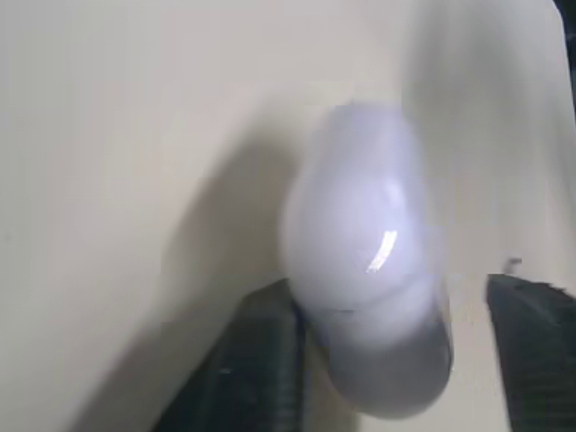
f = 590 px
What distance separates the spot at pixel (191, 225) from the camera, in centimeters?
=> 9.5 centimeters.
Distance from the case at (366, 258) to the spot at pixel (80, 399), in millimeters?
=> 39 millimeters.
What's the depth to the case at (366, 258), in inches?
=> 2.9 inches.
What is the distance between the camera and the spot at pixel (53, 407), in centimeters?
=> 7.2 centimeters.
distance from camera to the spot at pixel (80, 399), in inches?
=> 2.9 inches.
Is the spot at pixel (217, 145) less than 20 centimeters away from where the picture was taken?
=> Yep.
